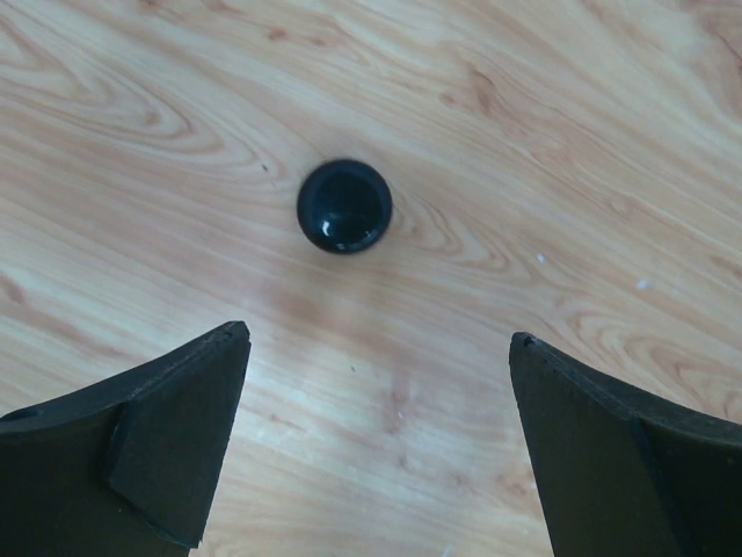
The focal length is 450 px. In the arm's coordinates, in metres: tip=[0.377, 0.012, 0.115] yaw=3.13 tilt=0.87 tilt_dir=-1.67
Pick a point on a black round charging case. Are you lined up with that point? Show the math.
Black round charging case: at (344, 205)
Where the gripper would land if it went straight down: (360, 314)
Offset right in the image ≈ -0.011 m
Offset up in the image ≈ 0.056 m
Image right, in the arm's axes = (cos(yaw), sin(yaw)) = (cos(3.13), sin(3.13)) = (-1.000, 0.012)
Image up, in the arm's axes = (-sin(yaw), cos(yaw)) = (-0.012, -1.000)
Move = offset right * image right + offset up * image up = -0.011 * (-1.000, 0.012) + 0.056 * (-0.012, -1.000) = (0.010, -0.056) m
New position = tip + move = (0.377, 0.012) + (0.010, -0.056) = (0.387, -0.044) m
Length of the move = sqrt(0.010^2 + (-0.056)^2) = 0.057 m
Lined up (within 0.02 m)? 0.057 >= 0.02, so no
